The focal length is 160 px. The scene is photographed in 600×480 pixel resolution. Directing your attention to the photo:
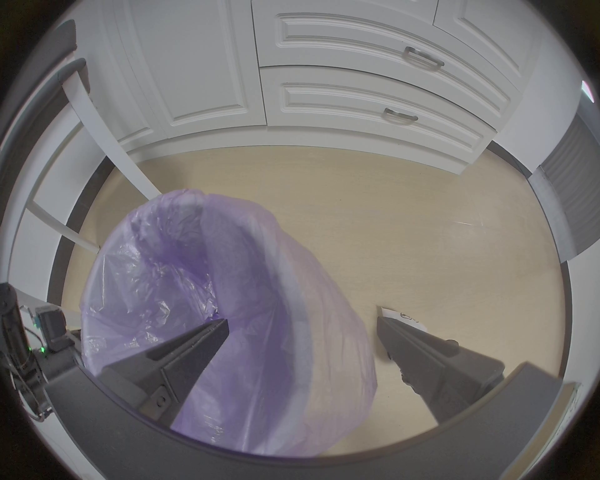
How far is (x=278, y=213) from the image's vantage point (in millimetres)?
403

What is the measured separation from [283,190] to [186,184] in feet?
1.117

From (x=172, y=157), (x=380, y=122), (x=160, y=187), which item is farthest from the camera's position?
(x=172, y=157)

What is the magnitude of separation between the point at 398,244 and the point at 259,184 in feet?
1.341

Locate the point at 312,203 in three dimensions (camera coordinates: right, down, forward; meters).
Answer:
(0.034, -0.098, 0.416)

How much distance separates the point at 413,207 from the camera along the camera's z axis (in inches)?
16.31

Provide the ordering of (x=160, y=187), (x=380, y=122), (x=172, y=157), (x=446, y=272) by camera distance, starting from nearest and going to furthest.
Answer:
(x=446, y=272) < (x=380, y=122) < (x=160, y=187) < (x=172, y=157)

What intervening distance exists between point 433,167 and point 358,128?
36.5 centimetres

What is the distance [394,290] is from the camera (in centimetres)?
32.2

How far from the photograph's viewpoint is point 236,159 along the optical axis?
0.495m

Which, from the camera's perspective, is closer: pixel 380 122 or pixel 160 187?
pixel 380 122

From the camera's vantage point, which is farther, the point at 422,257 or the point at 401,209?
the point at 401,209

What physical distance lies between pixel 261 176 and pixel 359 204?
0.967 ft

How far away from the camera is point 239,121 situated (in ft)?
1.387

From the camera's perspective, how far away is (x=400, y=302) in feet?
1.019

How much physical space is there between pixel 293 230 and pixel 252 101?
1.294ft

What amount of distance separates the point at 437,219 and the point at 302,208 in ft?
1.343

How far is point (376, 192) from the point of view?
43.4cm

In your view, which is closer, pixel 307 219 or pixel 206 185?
pixel 307 219

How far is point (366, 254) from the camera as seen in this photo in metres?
0.357

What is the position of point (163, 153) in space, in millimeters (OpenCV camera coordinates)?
(-594, -379, 521)

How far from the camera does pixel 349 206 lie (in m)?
0.412

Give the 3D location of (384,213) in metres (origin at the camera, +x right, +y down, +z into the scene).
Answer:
(0.227, -0.072, 0.403)
